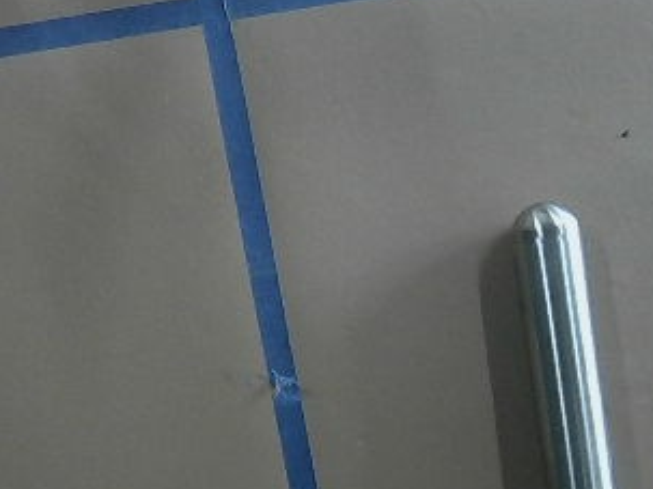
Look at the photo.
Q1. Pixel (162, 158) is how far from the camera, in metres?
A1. 0.351m.

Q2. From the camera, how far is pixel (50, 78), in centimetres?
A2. 35.0cm.

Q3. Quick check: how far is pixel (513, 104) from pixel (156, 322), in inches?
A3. 5.8in.

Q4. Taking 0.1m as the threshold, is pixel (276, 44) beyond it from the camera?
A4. Yes.

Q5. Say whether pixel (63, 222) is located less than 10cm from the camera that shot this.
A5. No.

